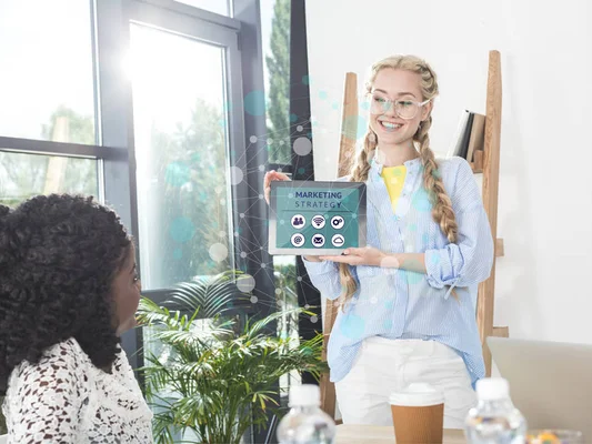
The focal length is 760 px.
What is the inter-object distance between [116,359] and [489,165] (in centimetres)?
183

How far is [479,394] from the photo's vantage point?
987 mm

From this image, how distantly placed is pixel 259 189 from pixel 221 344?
2.97ft

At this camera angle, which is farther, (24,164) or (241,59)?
(241,59)

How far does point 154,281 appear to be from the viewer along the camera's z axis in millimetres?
3446

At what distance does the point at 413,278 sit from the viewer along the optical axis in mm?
2091

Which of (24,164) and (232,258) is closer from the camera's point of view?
(24,164)

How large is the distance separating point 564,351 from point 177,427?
2210 millimetres

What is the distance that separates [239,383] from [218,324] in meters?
0.58

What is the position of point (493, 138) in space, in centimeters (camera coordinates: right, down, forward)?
(74, -31, 286)

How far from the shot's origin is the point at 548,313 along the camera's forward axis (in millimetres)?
2914

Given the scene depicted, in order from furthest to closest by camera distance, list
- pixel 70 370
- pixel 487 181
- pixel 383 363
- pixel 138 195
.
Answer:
1. pixel 138 195
2. pixel 487 181
3. pixel 383 363
4. pixel 70 370

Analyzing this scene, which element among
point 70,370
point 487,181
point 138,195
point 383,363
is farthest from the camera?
point 138,195

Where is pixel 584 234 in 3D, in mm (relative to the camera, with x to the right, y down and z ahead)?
(1059, 47, 2798)

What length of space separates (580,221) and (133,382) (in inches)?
74.5

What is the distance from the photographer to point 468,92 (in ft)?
10.4

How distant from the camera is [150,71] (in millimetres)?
3476

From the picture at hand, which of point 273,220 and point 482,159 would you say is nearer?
point 273,220

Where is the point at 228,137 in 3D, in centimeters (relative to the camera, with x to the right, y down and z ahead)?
(-33, -41, 369)

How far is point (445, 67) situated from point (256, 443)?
1.95 metres

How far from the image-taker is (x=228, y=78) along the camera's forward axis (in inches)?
147

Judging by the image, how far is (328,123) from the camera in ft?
12.0

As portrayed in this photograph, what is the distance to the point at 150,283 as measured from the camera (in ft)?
11.2
